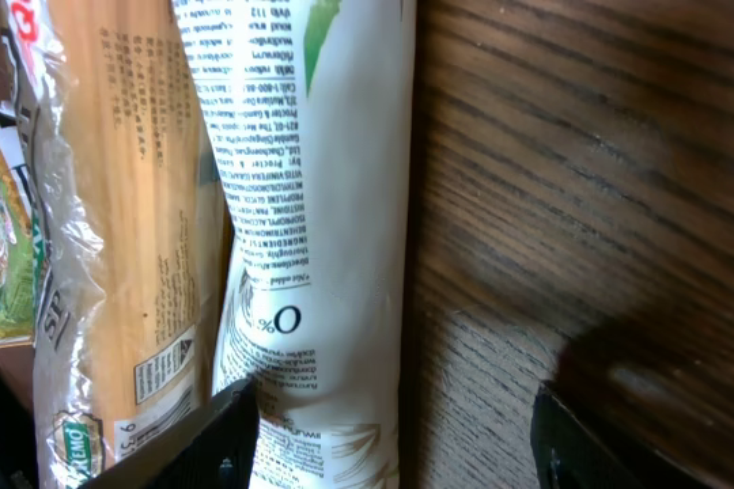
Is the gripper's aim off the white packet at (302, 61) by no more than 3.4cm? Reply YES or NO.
NO.

